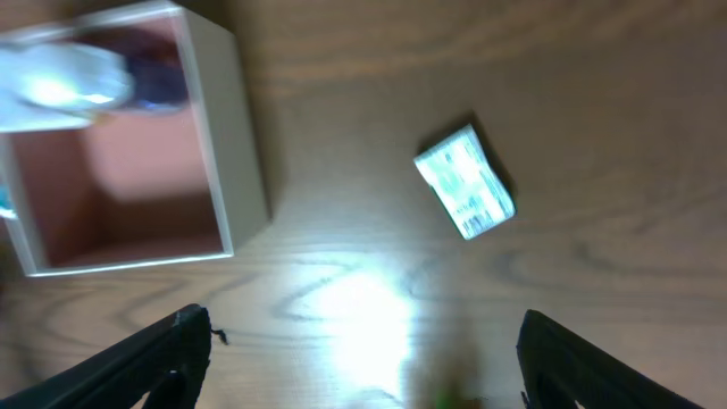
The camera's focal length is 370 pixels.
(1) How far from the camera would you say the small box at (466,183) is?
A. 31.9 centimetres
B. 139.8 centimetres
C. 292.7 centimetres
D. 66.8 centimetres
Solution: A.
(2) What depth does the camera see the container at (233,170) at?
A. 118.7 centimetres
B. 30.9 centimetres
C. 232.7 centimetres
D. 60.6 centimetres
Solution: B.
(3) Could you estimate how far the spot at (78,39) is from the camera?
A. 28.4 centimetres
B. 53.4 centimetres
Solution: A.
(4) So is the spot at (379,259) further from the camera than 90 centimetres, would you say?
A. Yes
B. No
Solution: B.
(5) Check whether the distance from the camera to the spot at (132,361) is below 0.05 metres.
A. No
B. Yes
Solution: A.
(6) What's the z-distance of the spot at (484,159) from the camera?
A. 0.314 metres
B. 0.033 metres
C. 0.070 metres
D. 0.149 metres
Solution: A.
